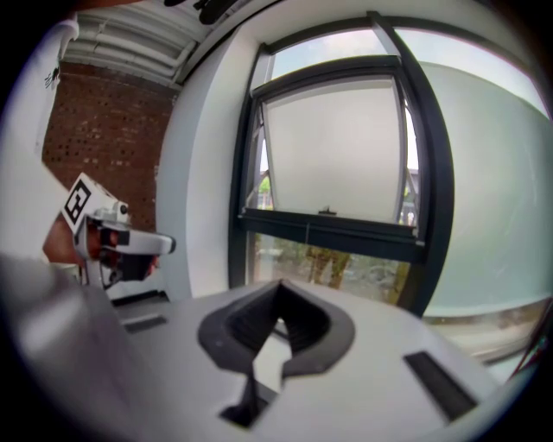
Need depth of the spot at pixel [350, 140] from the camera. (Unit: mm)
581 mm
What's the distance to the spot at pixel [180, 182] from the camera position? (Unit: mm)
540 mm
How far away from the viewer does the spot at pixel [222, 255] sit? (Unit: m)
0.711 m
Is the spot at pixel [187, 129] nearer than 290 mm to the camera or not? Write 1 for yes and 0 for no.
0
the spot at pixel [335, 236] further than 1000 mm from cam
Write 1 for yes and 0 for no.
0
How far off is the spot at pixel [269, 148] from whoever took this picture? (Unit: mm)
825 mm
